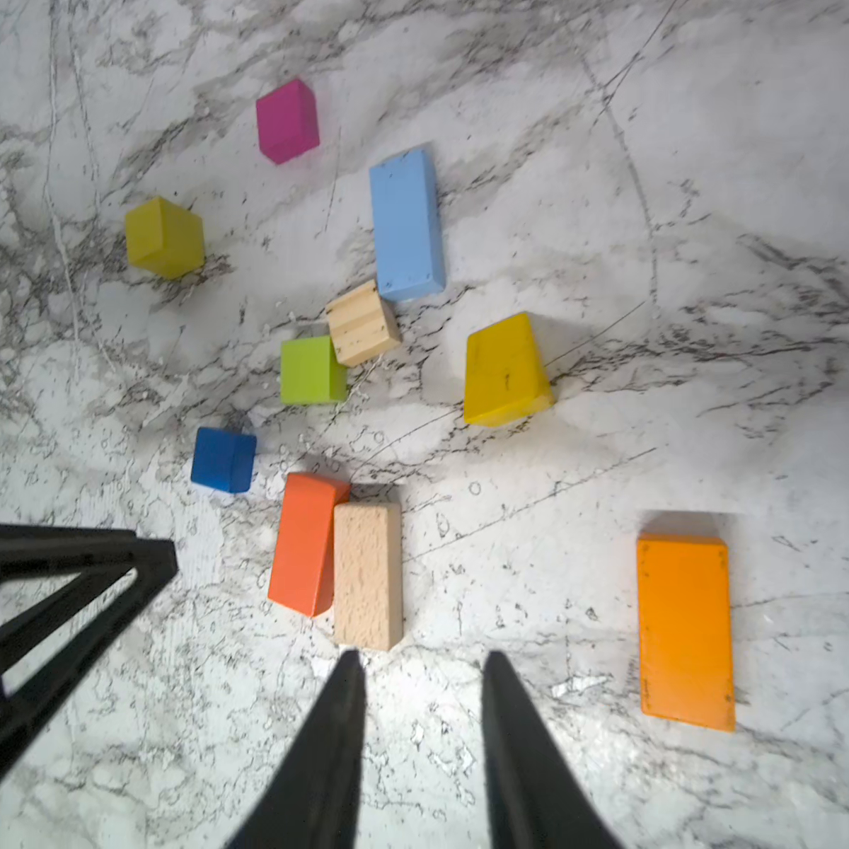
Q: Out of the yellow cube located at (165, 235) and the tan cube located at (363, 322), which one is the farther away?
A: yellow cube
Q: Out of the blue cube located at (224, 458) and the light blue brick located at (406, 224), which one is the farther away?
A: blue cube
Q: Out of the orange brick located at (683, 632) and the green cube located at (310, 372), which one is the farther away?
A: green cube
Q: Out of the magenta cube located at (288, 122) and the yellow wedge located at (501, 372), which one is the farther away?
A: magenta cube
